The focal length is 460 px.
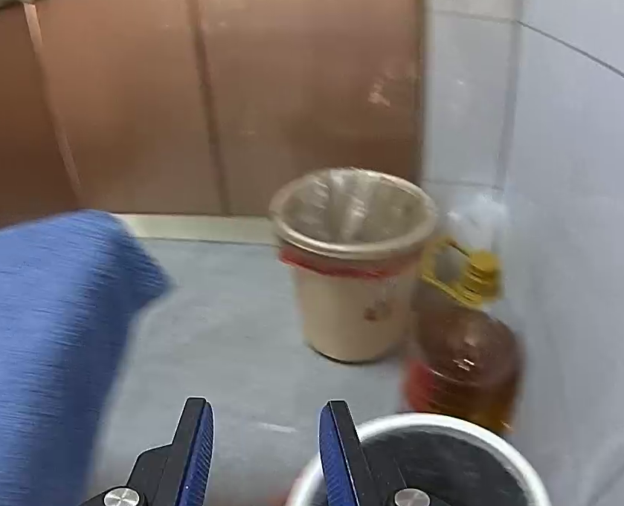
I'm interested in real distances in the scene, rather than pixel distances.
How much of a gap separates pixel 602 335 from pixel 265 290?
75.3cm

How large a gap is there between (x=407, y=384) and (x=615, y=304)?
33.2 cm

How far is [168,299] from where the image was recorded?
0.982 m

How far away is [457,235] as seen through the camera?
0.760 m

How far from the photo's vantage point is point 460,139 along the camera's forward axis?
717 millimetres

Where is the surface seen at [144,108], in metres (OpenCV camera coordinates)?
(-0.372, -0.335, 0.961)

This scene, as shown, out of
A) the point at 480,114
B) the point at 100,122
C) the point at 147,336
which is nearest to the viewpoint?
the point at 480,114

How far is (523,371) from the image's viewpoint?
1.731 ft

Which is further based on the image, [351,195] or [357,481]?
[351,195]

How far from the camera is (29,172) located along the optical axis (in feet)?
3.077

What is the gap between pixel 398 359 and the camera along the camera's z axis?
0.816 metres

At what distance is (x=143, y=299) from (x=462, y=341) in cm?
37.3

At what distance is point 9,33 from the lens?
79.5 cm

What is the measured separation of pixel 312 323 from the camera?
78.8cm

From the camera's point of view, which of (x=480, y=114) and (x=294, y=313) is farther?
(x=294, y=313)

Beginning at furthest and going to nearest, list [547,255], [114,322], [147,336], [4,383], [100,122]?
1. [100,122]
2. [147,336]
3. [547,255]
4. [114,322]
5. [4,383]

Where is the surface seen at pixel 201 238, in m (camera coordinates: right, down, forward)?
(-0.281, -0.038, 1.150)

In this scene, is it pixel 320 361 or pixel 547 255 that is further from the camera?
pixel 320 361

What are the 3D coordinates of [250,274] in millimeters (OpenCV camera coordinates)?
(-140, 49, 1042)

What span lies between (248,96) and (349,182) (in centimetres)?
29.1

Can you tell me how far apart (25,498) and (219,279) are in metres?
0.864

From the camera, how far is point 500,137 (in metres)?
0.698

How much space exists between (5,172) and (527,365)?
1064mm
